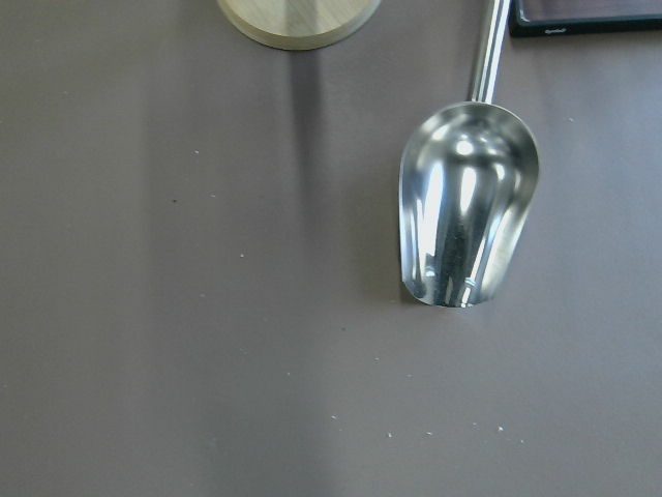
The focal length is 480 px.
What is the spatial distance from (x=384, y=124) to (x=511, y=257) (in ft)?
0.470

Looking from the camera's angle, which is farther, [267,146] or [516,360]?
[267,146]

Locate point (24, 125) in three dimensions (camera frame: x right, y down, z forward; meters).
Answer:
(-0.254, -0.100, 0.394)

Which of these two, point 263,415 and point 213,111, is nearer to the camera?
point 263,415

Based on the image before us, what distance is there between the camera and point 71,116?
0.394 m

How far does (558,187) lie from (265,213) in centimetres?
23.0

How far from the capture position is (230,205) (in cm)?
37.9

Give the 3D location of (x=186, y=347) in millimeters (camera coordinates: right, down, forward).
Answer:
(-111, 76, 364)

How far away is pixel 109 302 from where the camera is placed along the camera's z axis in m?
0.371

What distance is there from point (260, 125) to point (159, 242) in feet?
0.403

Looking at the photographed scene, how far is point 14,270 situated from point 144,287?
10.5cm

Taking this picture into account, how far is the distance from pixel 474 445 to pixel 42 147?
0.411 meters

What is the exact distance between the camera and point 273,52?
1.303ft

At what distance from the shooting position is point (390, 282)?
36.8 centimetres

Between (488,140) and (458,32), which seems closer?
(488,140)

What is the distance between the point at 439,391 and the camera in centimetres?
35.5

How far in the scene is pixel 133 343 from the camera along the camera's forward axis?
36.6 centimetres

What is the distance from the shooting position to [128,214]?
0.380 meters

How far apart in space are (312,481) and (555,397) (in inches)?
7.43

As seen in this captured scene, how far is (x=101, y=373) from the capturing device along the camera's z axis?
1.192 feet

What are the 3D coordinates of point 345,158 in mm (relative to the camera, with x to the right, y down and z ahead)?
(11, -70, 382)
